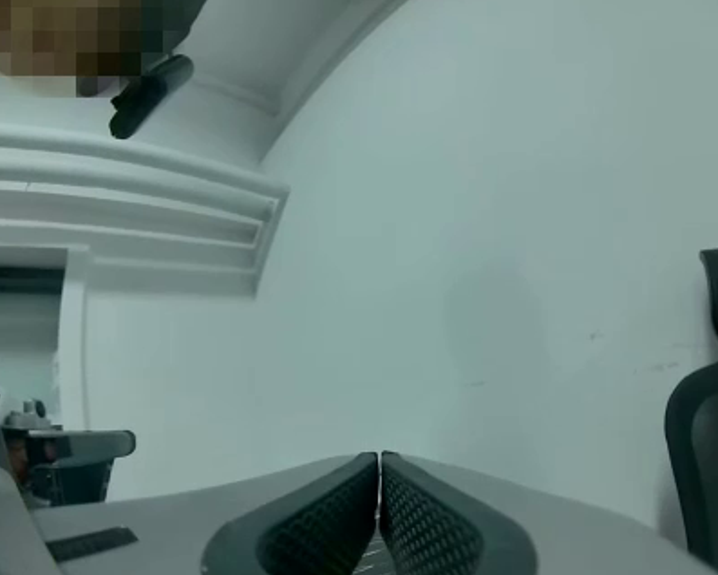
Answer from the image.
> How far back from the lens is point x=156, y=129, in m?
Roughly 1.38 m
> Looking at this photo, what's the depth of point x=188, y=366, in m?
Roughly 1.28 m
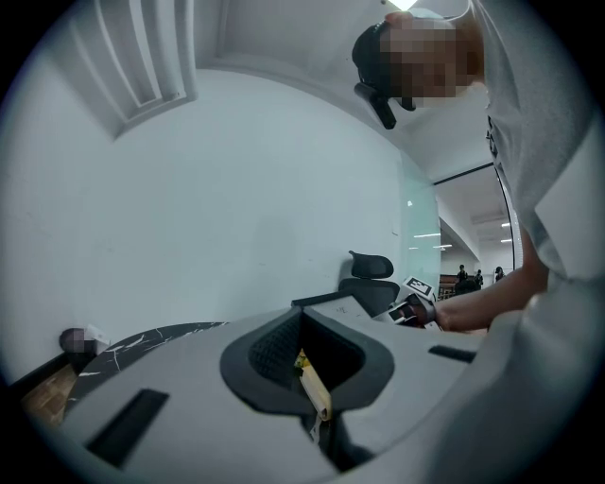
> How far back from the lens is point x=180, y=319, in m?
Roughly 0.53 m
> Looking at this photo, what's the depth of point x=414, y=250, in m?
Roughly 1.19 m
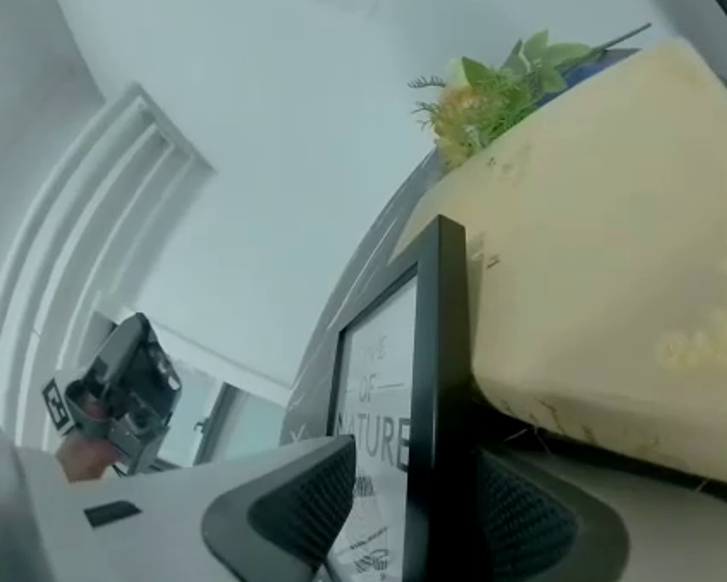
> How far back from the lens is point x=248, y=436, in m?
Roughly 1.57 m
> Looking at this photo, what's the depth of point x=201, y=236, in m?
Roughly 1.42 m
